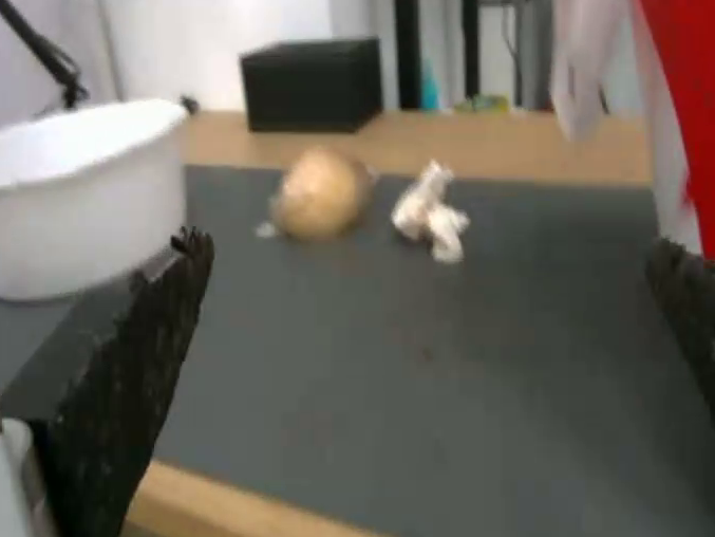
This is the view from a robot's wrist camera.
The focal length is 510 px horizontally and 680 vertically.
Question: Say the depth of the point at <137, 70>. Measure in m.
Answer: 1.126 meters

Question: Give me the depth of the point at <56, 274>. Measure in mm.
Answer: 458 millimeters

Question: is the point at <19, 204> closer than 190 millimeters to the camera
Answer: nope

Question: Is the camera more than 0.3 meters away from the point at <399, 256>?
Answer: yep

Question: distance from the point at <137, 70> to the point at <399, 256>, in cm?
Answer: 90.2 centimeters

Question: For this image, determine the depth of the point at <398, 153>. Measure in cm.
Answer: 68.3 centimeters

